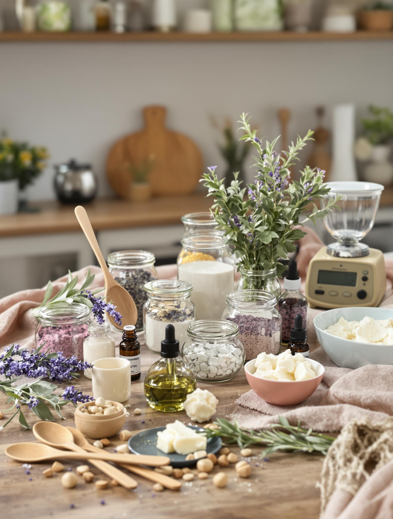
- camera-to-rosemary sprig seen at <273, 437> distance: 3.5 feet
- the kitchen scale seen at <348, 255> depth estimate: 4.9 feet
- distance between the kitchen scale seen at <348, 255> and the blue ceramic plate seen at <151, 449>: 2.0 feet
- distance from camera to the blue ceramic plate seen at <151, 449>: 3.4 feet
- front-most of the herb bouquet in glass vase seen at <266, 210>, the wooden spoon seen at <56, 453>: the wooden spoon
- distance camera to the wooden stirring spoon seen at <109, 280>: 4.4 feet
